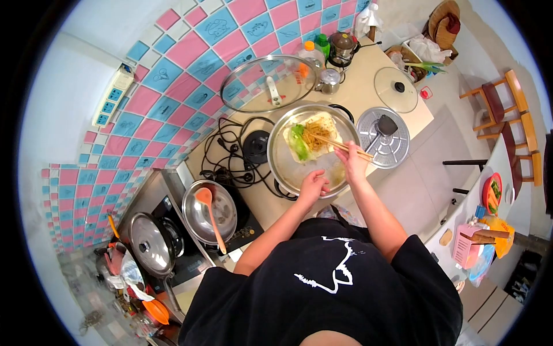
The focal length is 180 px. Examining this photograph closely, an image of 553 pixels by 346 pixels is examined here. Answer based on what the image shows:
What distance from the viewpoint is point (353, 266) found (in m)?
0.24

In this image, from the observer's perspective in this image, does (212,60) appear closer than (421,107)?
Yes

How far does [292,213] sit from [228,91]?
0.51m

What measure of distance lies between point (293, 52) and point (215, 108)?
1.320 ft

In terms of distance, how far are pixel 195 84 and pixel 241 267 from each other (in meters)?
0.55

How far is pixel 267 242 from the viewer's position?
0.41 meters

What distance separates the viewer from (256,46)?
1.551 feet

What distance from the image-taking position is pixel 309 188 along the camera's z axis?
18.60 inches

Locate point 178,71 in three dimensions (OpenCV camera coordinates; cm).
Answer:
(-31.0, -28.9, 36.1)

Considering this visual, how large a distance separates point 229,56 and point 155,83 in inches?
9.66

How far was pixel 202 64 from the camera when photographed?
1.325 ft

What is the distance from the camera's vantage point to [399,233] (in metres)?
0.34

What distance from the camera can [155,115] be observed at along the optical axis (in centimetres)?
43.3

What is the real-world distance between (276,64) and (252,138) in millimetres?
349

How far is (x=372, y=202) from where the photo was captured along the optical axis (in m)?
0.41

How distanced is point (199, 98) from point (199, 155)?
371 mm

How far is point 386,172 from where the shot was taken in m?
1.35

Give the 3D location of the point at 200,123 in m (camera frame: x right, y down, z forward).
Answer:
(-0.385, -0.218, 0.675)

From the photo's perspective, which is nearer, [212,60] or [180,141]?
[212,60]

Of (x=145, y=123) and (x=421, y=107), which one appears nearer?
(x=145, y=123)

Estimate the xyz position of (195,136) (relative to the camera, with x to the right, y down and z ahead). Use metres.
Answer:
(-0.440, -0.177, 0.739)
